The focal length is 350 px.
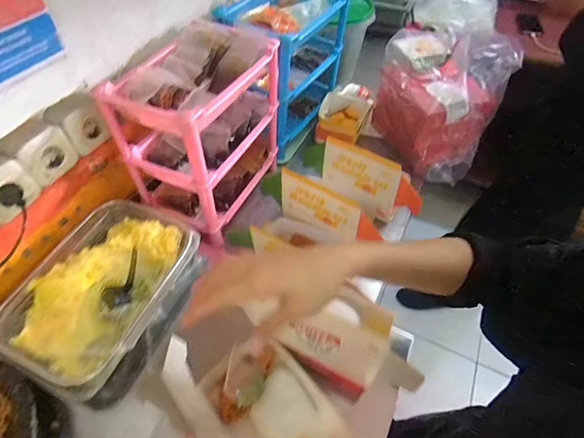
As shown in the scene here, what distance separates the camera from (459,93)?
2.613ft

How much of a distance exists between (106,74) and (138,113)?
0.557 ft

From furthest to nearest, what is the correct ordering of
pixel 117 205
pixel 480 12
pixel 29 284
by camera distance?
1. pixel 480 12
2. pixel 117 205
3. pixel 29 284

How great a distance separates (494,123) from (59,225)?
40.39 inches

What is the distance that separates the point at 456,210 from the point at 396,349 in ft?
1.972

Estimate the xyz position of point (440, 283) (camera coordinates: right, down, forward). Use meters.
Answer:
(0.157, 0.067, 0.376)

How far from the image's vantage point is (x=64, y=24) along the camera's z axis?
56.1 centimetres

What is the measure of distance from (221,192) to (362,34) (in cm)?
63.5

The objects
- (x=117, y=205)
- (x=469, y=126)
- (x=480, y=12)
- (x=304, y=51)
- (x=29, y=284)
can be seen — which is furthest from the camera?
(x=480, y=12)

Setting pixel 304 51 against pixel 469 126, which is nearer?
pixel 469 126

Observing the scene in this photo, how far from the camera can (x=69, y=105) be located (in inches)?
22.59

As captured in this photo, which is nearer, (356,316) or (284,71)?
(356,316)

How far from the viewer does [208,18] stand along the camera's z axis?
70.9 cm

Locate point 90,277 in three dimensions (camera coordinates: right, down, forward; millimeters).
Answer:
(-323, 92, 551)

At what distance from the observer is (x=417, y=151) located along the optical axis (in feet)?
2.918

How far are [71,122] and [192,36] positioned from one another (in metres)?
0.284

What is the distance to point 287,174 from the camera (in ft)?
2.222

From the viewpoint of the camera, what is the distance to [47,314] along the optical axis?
0.517m

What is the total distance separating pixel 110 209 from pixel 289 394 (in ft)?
1.473

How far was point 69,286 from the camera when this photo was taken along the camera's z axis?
1.775 ft

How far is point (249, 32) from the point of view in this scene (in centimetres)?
68.0

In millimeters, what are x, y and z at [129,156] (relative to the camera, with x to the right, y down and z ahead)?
(-309, -119, 651)

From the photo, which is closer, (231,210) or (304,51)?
(231,210)
